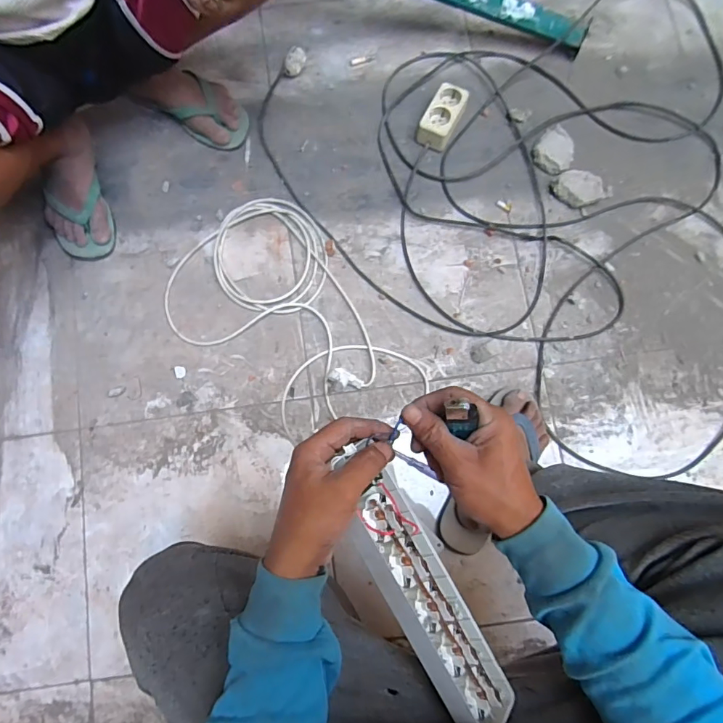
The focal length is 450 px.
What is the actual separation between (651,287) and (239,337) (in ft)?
2.38

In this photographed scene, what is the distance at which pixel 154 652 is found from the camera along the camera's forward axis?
326 mm

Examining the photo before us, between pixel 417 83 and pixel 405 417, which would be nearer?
pixel 405 417

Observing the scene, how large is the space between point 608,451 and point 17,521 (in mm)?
983

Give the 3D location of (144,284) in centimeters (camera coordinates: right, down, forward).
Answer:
(-39.2, -13.5, 80.3)

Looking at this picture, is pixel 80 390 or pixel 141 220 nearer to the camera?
pixel 80 390

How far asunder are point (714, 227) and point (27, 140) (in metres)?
1.12

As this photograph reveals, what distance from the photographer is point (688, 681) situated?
0.30 m

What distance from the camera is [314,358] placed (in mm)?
783

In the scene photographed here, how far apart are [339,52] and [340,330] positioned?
1.853 ft

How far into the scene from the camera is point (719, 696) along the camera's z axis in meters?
0.29

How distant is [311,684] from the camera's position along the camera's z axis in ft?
1.05

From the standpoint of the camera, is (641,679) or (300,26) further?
(300,26)

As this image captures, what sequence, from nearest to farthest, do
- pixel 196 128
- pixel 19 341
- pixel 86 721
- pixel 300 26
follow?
pixel 86 721
pixel 19 341
pixel 196 128
pixel 300 26

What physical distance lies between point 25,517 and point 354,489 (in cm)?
67.2

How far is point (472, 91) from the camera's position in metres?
0.94

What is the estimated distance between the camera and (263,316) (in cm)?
79.2

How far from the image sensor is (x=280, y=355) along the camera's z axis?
78.3cm

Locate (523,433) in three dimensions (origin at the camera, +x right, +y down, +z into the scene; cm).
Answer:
(25.0, 11.7, 72.3)

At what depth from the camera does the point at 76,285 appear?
0.79 meters

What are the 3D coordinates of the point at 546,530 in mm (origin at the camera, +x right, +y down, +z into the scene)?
(131, 123, 323)

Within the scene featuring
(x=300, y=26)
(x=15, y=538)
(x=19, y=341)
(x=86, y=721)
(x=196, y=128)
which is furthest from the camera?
(x=300, y=26)

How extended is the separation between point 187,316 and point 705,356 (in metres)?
0.90
